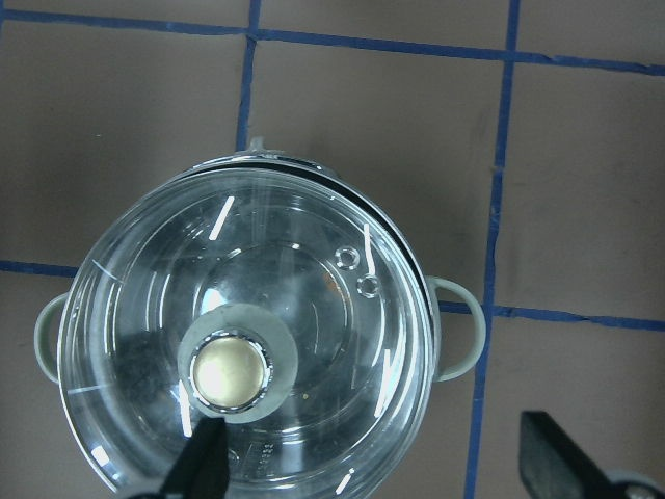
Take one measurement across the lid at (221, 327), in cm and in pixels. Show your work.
Real span: about 24.2 cm
Edge pixels: (62, 327), (429, 327)
Span in pixels = 429 - 62 = 367 px
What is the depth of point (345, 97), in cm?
45.2
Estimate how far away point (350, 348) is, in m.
0.401
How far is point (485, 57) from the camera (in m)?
0.450
